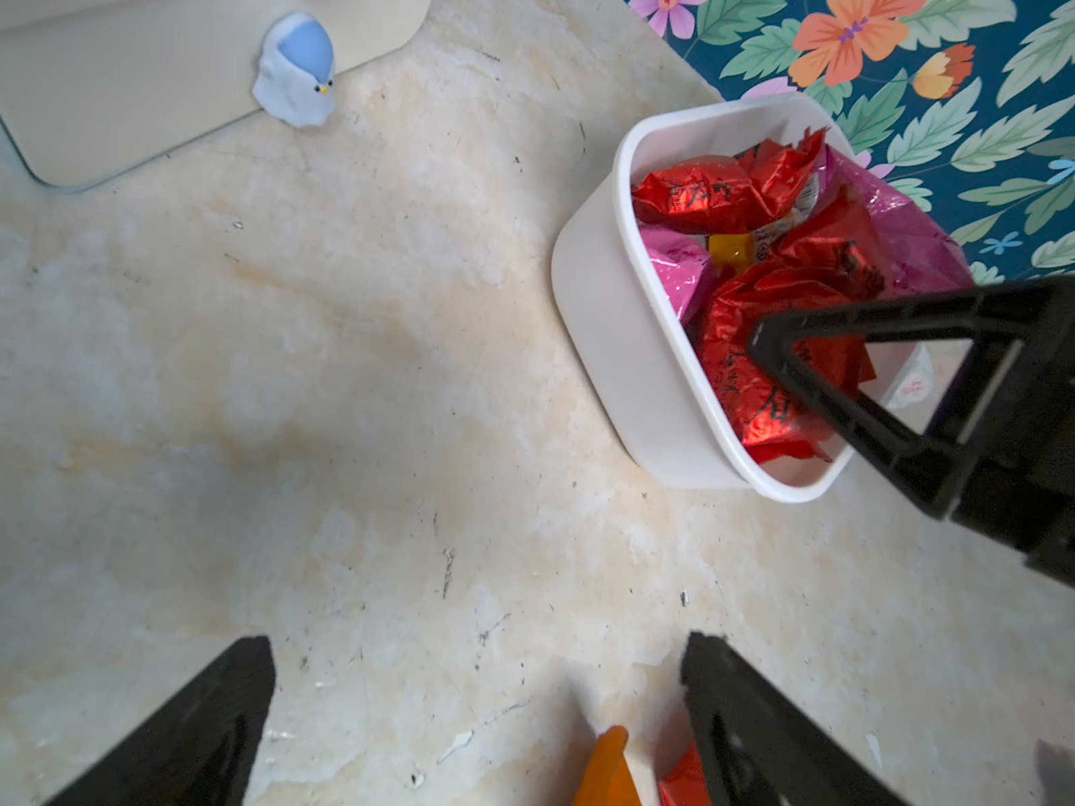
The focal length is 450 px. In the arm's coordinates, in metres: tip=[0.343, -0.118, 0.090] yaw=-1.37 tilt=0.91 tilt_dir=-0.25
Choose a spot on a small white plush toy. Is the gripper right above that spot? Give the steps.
Small white plush toy: at (298, 64)
Where the gripper would land: (384, 619)
Error right in the image ≈ -0.053 m
Error up in the image ≈ 0.166 m
Image right, in the arm's axes = (cos(yaw), sin(yaw)) = (cos(-1.37), sin(-1.37)) = (0.199, -0.980)
Image up, in the arm's axes = (-sin(yaw), cos(yaw)) = (0.980, 0.199)
Move = error right × image right + error up × image up = -0.053 × (0.199, -0.980) + 0.166 × (0.980, 0.199) = (0.152, 0.085) m
Goal = tip + move = (0.343, -0.118) + (0.152, 0.085) = (0.495, -0.033) m
Length of the move = √(0.152² + 0.085²) = 0.174 m
Lined up (within 0.02 m)? 0.174 ≥ 0.02, so no
